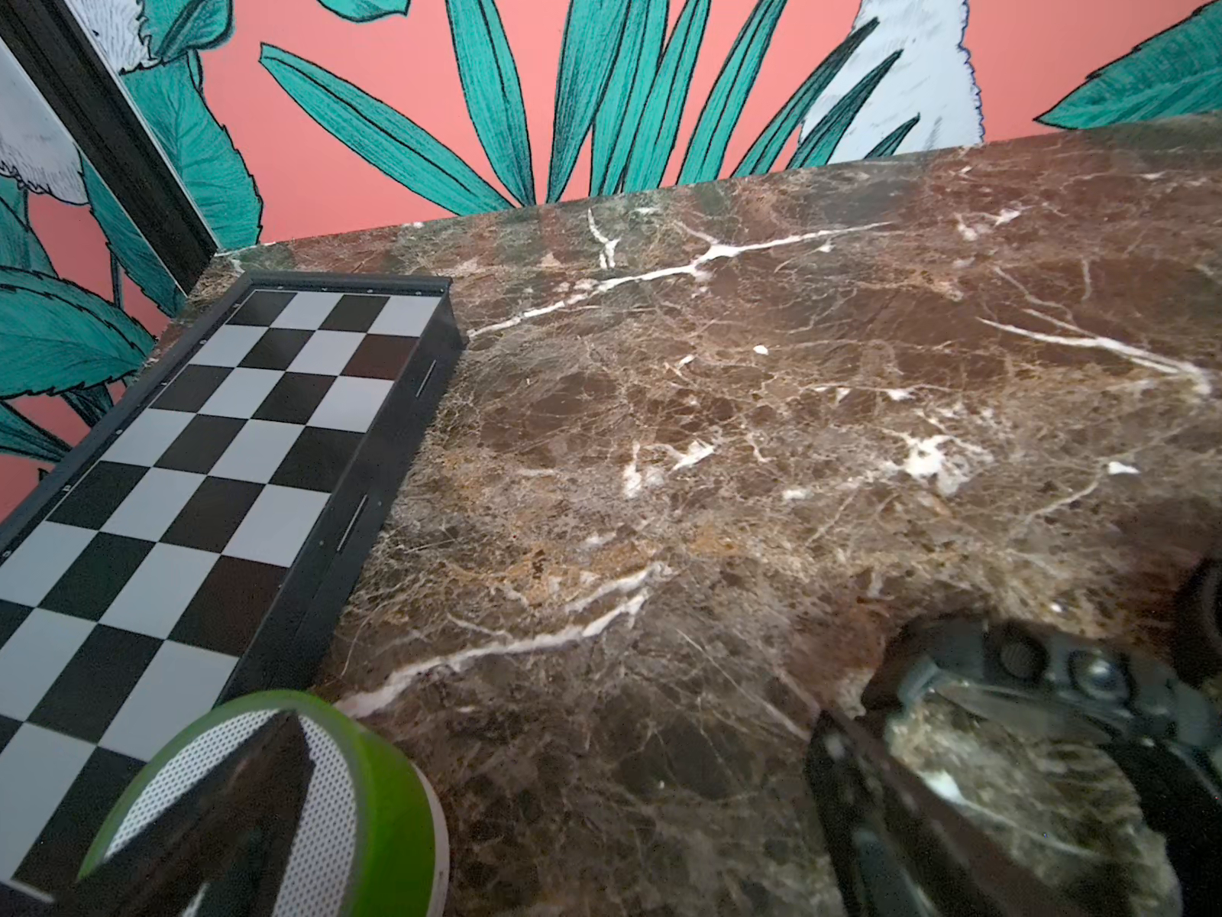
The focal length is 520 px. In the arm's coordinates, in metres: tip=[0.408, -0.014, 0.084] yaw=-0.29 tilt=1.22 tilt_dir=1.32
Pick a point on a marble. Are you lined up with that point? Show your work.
Marble: pixel (819, 406)
Going straight down, the gripper lands at: (586, 813)
Gap right in the picture ≈ 0.112 m
Gap up in the picture ≈ 0.140 m
Picture right, in the arm's axes = (cos(yaw), sin(yaw)) = (cos(-0.29), sin(-0.29)) = (0.958, -0.286)
Picture up, in the arm's axes = (-sin(yaw), cos(yaw)) = (0.286, 0.958)
Move = gap right * picture right + gap up * picture up = 0.112 * (0.958, -0.286) + 0.140 * (0.286, 0.958) = (0.147, 0.102) m
Goal = tip + move = (0.408, -0.014) + (0.147, 0.102) = (0.555, 0.088) m
Distance to move = sqrt(0.147^2 + 0.102^2) = 0.179 m
Lined up (within 0.02 m)? 0.179 >= 0.02, so no
